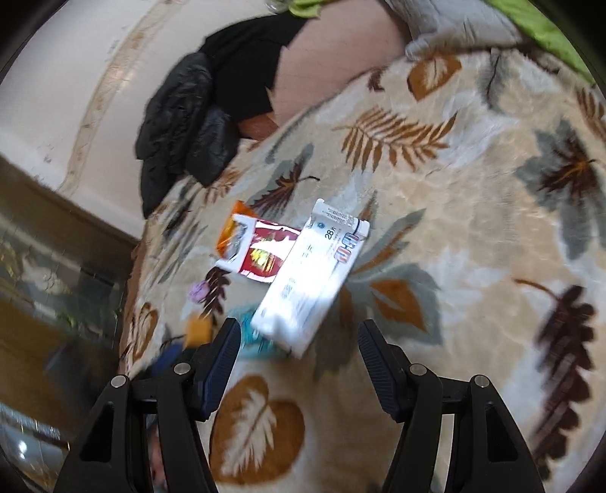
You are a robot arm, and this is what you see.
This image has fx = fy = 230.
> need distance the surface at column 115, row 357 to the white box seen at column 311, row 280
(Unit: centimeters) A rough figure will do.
104 cm.
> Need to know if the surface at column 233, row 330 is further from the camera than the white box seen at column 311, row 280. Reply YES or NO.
NO.
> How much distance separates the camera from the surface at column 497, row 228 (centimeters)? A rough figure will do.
13 cm.
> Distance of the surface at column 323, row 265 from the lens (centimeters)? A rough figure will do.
18 cm.
